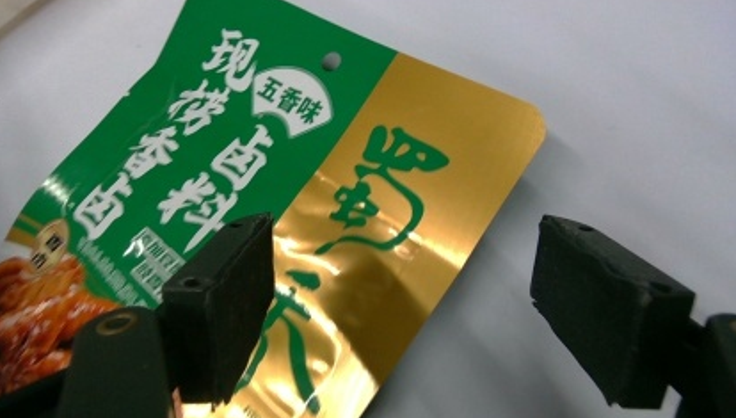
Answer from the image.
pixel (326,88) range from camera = 14.9cm
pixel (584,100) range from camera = 13.3cm
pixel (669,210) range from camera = 11.6cm
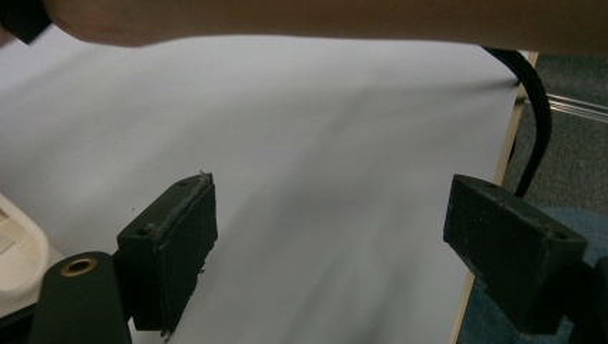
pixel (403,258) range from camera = 15.1cm
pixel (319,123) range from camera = 21.7cm
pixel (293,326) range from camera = 13.6cm
